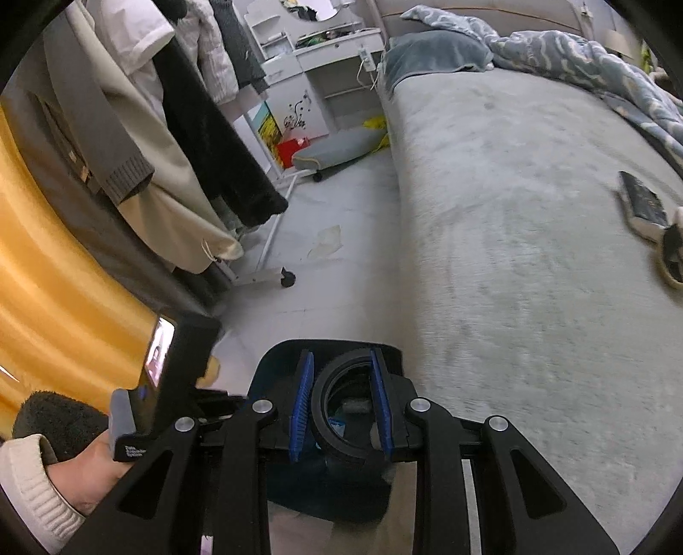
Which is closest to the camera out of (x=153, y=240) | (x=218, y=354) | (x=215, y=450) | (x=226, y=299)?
(x=215, y=450)

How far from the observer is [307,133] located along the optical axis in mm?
1423

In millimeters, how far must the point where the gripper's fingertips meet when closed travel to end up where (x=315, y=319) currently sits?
594

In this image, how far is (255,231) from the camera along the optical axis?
3.497 feet

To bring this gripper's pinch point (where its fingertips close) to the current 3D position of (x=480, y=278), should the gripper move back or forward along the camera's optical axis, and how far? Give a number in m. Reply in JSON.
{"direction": "forward", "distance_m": 0.020}

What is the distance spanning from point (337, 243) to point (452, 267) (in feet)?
2.393

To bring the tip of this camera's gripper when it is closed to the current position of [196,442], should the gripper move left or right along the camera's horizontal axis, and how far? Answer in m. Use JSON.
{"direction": "left", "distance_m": 0.044}

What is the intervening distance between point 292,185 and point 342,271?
0.618 meters

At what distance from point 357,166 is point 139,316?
111.1 centimetres

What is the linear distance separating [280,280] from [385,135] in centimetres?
96.8

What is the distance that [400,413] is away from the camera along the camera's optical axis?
7.6 centimetres

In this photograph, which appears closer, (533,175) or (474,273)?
(474,273)

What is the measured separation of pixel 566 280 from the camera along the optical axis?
0.115m

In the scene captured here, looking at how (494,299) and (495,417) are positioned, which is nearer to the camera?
(495,417)

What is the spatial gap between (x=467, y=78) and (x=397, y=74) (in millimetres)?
302

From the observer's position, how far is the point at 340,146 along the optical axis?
1180 millimetres

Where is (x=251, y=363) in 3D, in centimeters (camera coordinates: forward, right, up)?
(69.4, -25.4, -21.6)

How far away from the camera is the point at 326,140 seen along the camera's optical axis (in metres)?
1.291

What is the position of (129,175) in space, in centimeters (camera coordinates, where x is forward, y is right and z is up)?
(26.4, -31.2, 16.5)

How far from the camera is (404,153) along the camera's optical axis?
0.373m

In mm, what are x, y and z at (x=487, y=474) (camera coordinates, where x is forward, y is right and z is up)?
(51, 41, -53)

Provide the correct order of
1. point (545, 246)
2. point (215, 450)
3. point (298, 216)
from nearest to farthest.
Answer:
point (215, 450) → point (545, 246) → point (298, 216)

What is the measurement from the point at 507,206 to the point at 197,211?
524 mm

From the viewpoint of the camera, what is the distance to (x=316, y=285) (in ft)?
2.594

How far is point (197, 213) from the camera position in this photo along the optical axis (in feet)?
1.522

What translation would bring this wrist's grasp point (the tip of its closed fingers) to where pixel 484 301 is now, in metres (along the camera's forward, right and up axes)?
(0.010, 0.084, 0.028)

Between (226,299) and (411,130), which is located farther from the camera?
(226,299)
